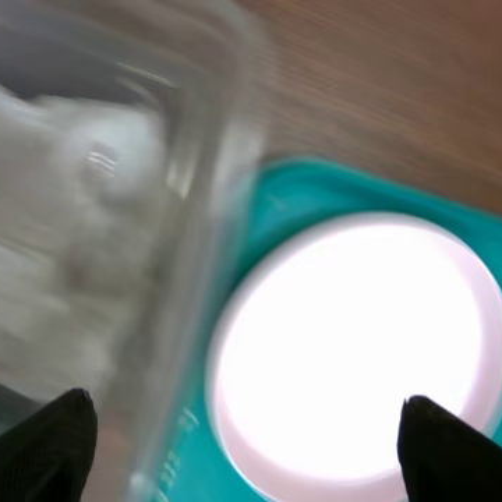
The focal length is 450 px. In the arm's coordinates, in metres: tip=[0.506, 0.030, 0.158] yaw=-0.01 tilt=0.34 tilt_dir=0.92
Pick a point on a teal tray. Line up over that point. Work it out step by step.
Teal tray: at (311, 190)
Going straight down, the gripper lands at: (188, 264)
Offset right in the image ≈ 0.069 m
Offset up in the image ≈ 0.039 m
Image right, in the arm's axes = (cos(yaw), sin(yaw)) = (cos(-0.01), sin(-0.01)) = (1.000, -0.010)
Image up, in the arm's axes = (-sin(yaw), cos(yaw)) = (0.010, 1.000)
Move = offset right × image right + offset up × image up = 0.069 × (1.000, -0.010) + 0.039 × (0.010, 1.000) = (0.069, 0.038) m
Target = tip + move = (0.506, 0.030) + (0.069, 0.038) = (0.575, 0.068) m
Length of the move = √(0.069² + 0.038²) = 0.079 m
Lined up before the move (within 0.02 m)? 0.079 ≥ 0.02, so no
